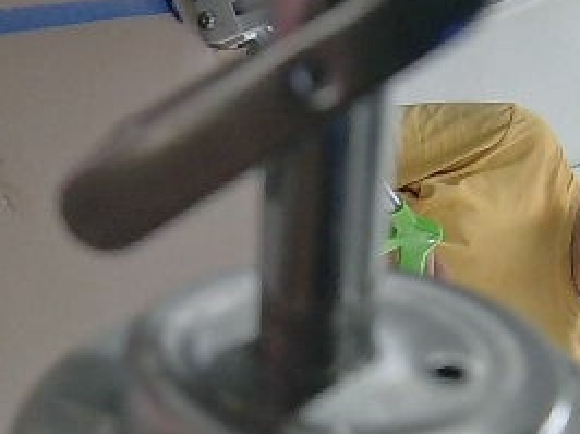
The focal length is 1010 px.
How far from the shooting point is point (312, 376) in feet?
0.422

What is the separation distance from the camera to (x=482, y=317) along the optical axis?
144mm

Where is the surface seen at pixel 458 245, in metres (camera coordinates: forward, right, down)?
(1.502, 0.244, 0.043)

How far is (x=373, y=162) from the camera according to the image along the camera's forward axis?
4.88 inches

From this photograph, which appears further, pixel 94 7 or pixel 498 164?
pixel 498 164

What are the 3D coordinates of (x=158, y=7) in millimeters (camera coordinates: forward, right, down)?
(546, -71, -112)

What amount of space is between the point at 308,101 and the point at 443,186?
4.642 ft

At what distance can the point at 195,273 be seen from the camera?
0.485m

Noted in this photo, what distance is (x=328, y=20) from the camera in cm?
11.5

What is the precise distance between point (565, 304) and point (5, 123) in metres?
1.312

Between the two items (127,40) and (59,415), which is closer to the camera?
(59,415)

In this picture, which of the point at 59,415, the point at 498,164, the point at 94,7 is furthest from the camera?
the point at 498,164

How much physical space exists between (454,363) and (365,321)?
1.3 centimetres

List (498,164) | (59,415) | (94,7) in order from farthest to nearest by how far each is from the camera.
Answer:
(498,164), (94,7), (59,415)

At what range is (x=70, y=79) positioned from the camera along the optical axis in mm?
426

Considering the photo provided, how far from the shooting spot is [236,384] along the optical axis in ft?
0.416

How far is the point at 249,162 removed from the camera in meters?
0.119

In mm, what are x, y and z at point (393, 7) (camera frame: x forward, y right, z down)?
(115, 11, -23)

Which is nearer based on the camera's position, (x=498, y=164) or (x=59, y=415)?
(x=59, y=415)

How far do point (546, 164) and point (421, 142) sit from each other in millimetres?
187

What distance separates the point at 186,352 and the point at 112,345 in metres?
0.019

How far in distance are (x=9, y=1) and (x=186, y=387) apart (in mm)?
309

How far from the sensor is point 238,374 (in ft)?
0.422
